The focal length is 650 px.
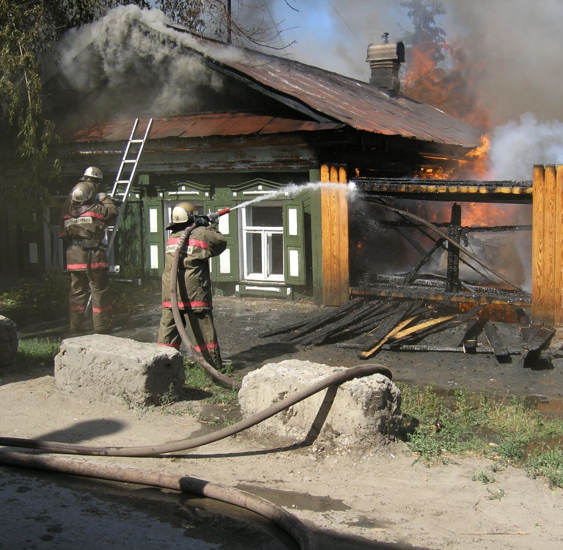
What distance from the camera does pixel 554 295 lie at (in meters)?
8.70

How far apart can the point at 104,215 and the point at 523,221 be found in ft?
38.2

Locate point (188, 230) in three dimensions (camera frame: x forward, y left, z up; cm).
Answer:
(700, 100, 48)

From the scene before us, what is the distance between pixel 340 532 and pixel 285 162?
329 inches

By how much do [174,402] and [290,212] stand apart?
608cm

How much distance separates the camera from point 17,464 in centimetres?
444

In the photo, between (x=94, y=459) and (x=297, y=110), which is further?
(x=297, y=110)

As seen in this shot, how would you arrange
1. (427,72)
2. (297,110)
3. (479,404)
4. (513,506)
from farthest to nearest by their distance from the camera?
(427,72)
(297,110)
(479,404)
(513,506)

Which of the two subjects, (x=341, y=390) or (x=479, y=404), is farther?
(x=479, y=404)

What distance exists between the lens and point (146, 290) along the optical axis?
42.7 feet

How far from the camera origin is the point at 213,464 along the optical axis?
4.75 metres

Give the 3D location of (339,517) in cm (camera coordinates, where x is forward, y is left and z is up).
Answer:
(388, -35, -145)

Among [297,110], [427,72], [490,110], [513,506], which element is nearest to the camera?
[513,506]

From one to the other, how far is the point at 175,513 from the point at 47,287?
9879mm

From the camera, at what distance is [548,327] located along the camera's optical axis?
843 centimetres

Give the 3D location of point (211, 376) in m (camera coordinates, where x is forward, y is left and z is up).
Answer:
(6.40, 0.69, -1.00)

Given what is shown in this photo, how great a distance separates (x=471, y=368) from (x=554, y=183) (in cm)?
289

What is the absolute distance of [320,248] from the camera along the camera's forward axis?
36.8ft

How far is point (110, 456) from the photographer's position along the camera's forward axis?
15.3 ft

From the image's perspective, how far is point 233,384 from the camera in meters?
6.18

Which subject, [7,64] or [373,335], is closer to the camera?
[373,335]

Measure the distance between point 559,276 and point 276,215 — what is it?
19.5ft

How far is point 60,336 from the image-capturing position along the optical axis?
370 inches
